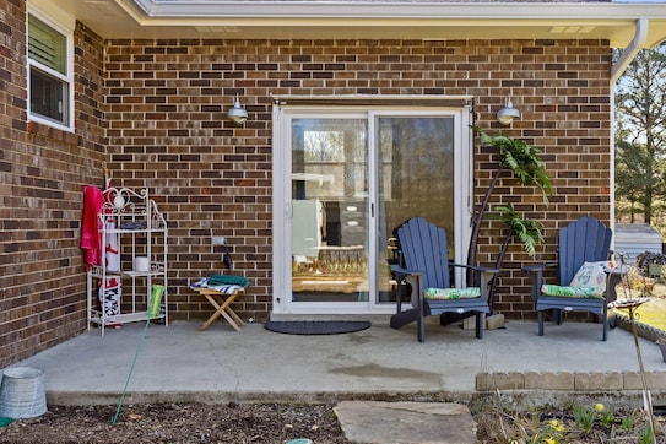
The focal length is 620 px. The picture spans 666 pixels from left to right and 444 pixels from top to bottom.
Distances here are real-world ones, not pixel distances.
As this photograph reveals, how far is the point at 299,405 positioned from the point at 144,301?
274 centimetres

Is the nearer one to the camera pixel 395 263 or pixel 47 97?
pixel 47 97

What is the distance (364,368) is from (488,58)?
312 centimetres

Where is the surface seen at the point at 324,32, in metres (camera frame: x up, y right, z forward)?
(1.63, -0.07, 5.34)

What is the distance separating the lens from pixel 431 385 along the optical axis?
346 cm

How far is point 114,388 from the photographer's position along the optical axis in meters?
3.46

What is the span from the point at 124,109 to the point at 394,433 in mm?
3992

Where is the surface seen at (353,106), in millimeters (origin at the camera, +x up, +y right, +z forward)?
(1046, 189, 5598)

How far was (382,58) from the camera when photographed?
5.52 meters

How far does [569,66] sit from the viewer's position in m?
5.48

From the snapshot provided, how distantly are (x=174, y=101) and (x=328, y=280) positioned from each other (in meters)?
2.11

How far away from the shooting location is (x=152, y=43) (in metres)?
5.57

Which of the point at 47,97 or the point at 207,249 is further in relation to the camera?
the point at 207,249

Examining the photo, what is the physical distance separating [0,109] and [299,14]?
2.31 m

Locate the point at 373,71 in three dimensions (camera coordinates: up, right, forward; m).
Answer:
(1.34, 0.36, 5.52)

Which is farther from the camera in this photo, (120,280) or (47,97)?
(120,280)

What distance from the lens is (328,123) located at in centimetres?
565

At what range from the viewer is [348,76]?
5529 mm

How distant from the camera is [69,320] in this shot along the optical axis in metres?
4.91

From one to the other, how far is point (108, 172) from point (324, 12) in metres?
2.37

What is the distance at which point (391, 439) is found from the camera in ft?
9.21

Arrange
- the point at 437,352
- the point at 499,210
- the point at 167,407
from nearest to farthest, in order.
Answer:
1. the point at 167,407
2. the point at 437,352
3. the point at 499,210

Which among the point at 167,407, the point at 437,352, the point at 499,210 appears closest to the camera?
the point at 167,407
